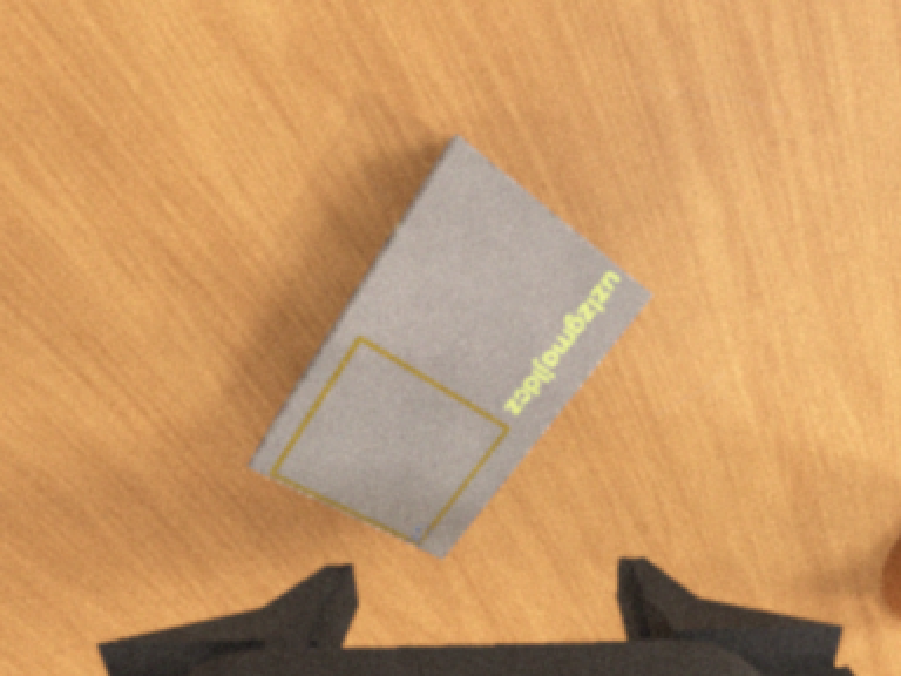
Can you confirm the jaws are lined up with the spot at (726, 397) to within 3.9 cm? -> No.
Report the depth value at the box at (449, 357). Use a full sentence. -> The camera sees the box at a depth of 16.0 cm.
Would the gripper have to move left or right to meet the box? Use a full sentence. -> Relative to my fingers, the box is on my left.
Before approaching the spot at (604, 414), how far must I move horizontally and vertically to be lined up? Use a full sentence. -> The alignment correction needed for the spot at (604, 414) in the tool frame is 4.2 cm right and 1.4 cm up.
Would moving the gripper 20 cm in its pointing direction leave it still before the spot at (726, 397)? -> No.
Find how much the box is above or below the end effector axis, per the wrist camera. Use a full sentence. -> Relative to where the jaws point in the wrist view, the box is 4.9 cm up.
How far ahead of the fingertips, along the gripper's axis, is the spot at (604, 414)? Use a full sentence. -> Along the tool axis, the spot at (604, 414) sits beyond the tool tip by 8.6 cm.
